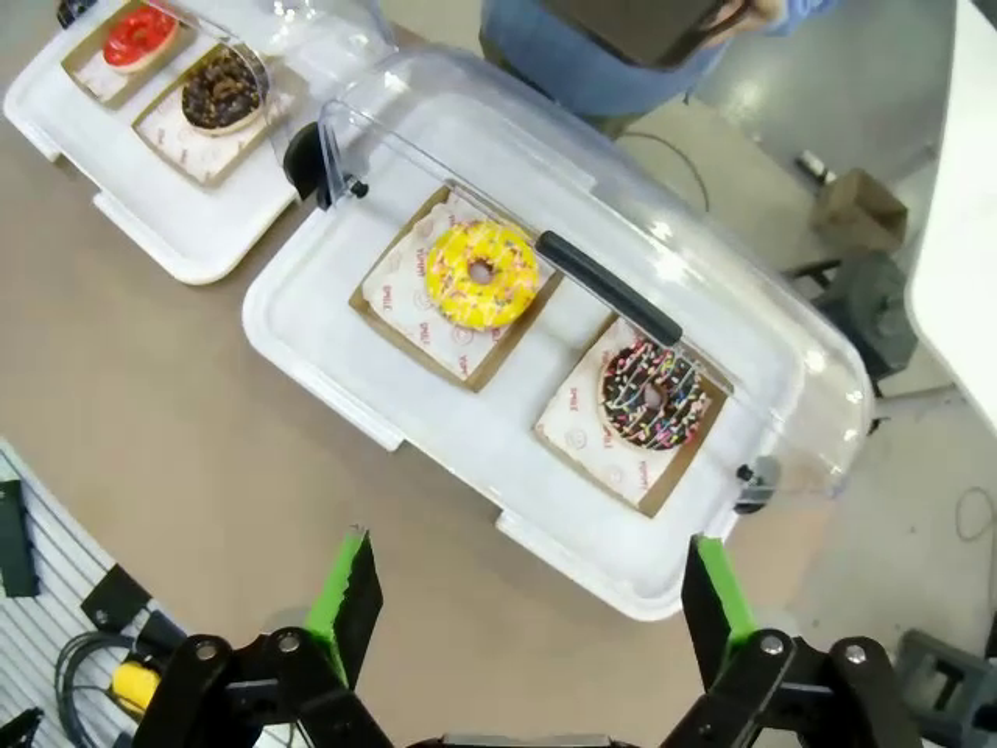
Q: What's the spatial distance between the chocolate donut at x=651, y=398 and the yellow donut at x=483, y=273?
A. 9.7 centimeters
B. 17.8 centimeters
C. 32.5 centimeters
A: B
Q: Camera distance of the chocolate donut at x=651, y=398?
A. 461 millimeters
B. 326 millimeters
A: A
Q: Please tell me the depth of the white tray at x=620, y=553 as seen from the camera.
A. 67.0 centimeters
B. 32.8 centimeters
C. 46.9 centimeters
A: C
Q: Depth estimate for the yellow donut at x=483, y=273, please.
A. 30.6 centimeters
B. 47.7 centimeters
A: B
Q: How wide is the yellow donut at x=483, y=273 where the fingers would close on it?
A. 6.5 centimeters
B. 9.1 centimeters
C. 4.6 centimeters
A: B
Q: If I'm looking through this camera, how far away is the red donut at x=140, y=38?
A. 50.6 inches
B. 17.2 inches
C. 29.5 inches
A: B
